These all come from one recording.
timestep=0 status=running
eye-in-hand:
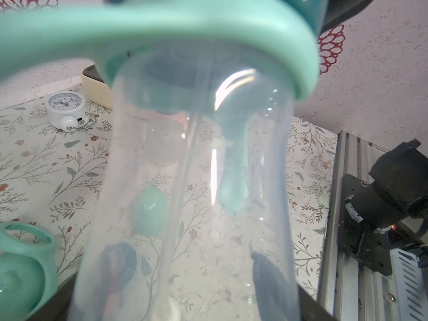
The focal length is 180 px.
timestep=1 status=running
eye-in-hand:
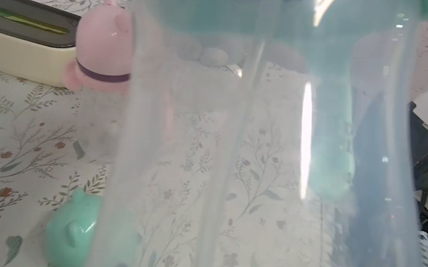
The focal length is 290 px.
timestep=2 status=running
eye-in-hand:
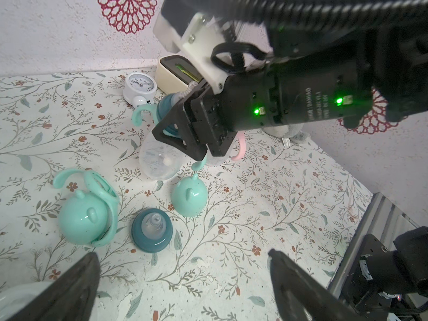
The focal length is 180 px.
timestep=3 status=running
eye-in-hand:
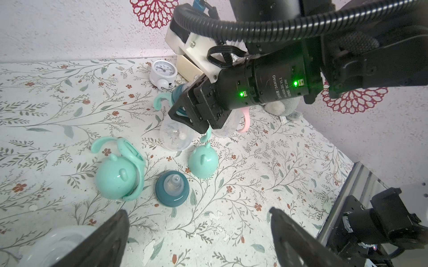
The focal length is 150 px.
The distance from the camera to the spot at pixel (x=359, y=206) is 425 millimetres.
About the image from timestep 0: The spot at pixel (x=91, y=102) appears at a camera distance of 435 millimetres.
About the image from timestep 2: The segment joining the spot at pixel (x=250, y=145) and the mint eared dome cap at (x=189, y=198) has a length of 277 millimetres.
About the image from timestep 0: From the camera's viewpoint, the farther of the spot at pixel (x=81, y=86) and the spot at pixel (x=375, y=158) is the spot at pixel (x=375, y=158).
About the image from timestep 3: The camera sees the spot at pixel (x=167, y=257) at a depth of 242 millimetres.
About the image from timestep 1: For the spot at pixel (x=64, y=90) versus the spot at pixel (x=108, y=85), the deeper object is the spot at pixel (x=64, y=90).
